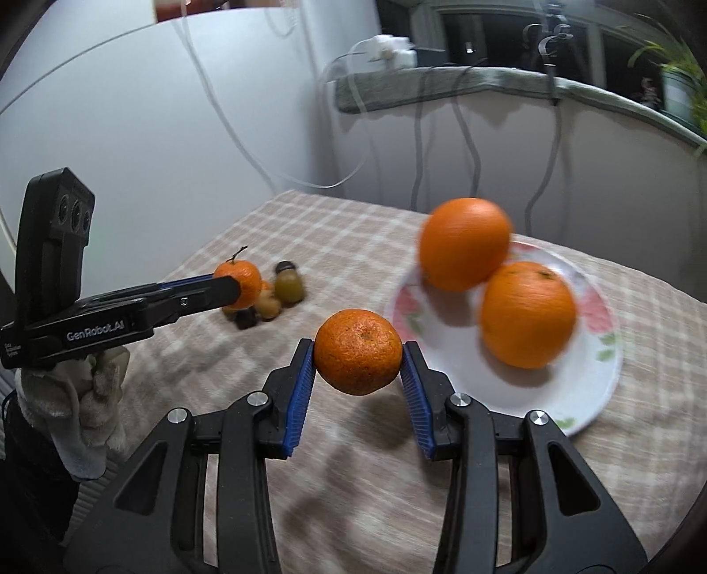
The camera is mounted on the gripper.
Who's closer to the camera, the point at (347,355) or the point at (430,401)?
It's the point at (430,401).
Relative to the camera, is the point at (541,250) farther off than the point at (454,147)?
no
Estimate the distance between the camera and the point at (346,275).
The depth is 11 in.
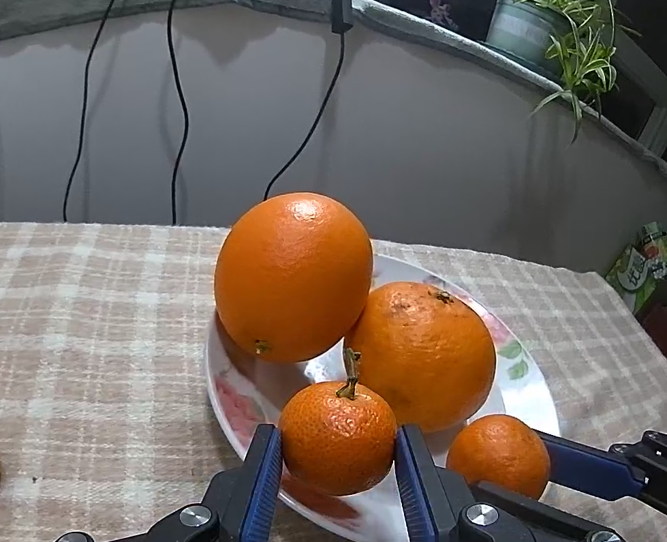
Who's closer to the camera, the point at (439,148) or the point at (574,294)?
It's the point at (574,294).
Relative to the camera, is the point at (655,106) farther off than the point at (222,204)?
yes
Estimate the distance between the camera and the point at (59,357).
The depth is 7 in.
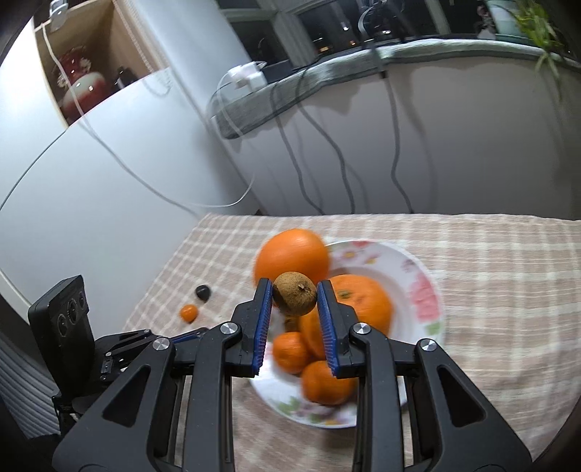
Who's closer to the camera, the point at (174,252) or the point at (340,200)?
It's the point at (174,252).
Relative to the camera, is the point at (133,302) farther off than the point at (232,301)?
yes
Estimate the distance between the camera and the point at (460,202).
The depth is 15 in.
